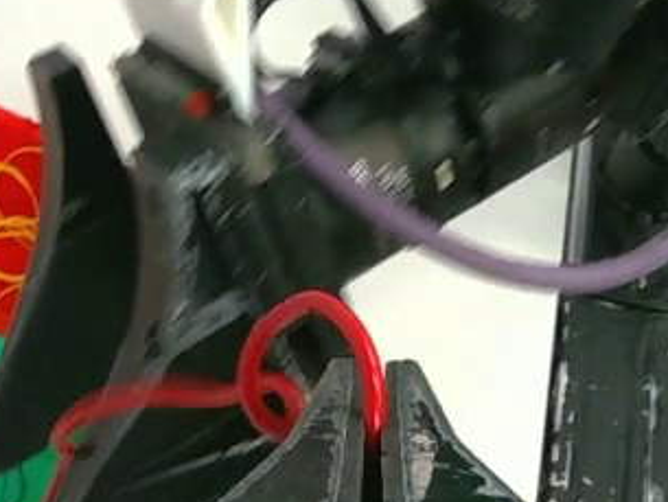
which is nearer, the point at column 634, row 336 or the point at column 79, row 454
point at column 79, row 454
depth from camera for the point at column 539, row 95
Measure in centimeters. Just the number.
24.9
Which one is closer up, the point at column 660, row 301 or the point at column 198, row 283?
point at column 198, row 283
I'm wondering how far the point at column 209, row 97 is from the point at column 373, row 115. Measure in centimeters. Just the number.
4.8
For this image, determine the depth of the point at column 209, row 97. Measure in centimeters. Just the number.
21.9
